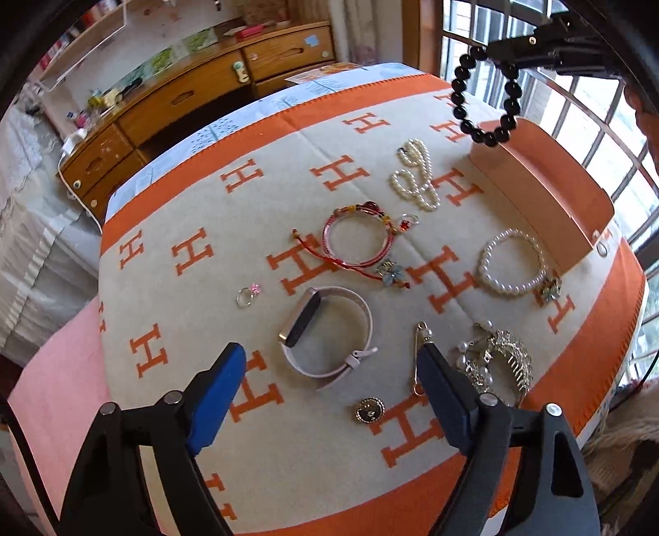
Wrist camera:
**Which of the surface at (469, 204) and the surface at (192, 114) is at the greater distance from the camera?**
the surface at (192, 114)

**Quick one: the surface at (333, 370) nearer the lens than the surface at (317, 97)? True or false?**
true

**Let me check the distance from the surface at (469, 204) to the surface at (309, 144). Don't use digits.**
twenty centimetres

**distance from camera to the surface at (518, 413)? Don't use digits.**
six centimetres

**Quick one: the surface at (164, 365) nearer the lens than the surface at (309, 144)? True or false?**
true

**Between the surface at (518, 413) and the surface at (333, 370), what's the distance? Don't use digits.**
thirteen centimetres

